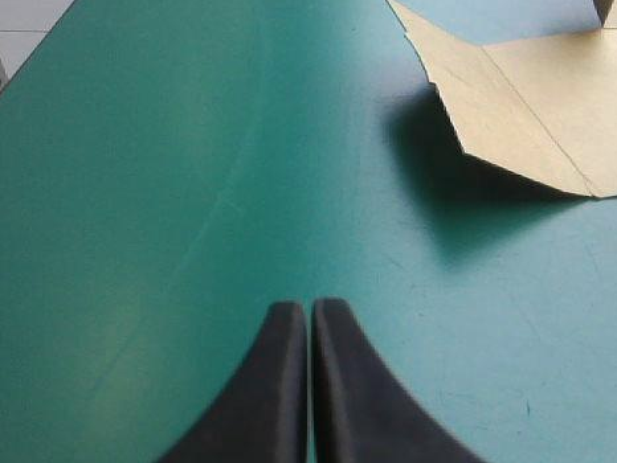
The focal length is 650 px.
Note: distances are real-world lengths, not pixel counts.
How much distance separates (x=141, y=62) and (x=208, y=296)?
0.243 metres

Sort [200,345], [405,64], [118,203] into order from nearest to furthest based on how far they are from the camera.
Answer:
[200,345], [118,203], [405,64]

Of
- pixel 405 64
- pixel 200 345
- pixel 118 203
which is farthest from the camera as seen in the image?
pixel 405 64

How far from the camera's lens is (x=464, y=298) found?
0.328 metres

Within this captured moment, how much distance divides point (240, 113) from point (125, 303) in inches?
6.65

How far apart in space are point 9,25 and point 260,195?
1334 mm

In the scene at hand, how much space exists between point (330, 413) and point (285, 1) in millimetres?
523

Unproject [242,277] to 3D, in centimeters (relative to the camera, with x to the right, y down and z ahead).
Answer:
(-3.4, 2.3, 34.1)

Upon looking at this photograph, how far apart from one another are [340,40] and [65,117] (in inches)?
8.51

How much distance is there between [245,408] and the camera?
8.3 cm

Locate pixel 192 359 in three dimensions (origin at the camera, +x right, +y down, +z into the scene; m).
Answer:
(-0.053, 0.059, 0.308)

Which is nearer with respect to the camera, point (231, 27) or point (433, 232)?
point (433, 232)

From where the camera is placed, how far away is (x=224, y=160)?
409mm

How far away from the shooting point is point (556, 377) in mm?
296

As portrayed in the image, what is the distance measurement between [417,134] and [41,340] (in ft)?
0.823

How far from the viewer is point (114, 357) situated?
1.018ft

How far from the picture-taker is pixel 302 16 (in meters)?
0.540

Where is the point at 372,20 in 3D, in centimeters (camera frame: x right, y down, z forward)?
(5.3, -17.5, 53.1)

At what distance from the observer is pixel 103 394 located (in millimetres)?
297

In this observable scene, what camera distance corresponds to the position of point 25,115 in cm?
44.9

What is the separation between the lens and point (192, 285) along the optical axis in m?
0.339
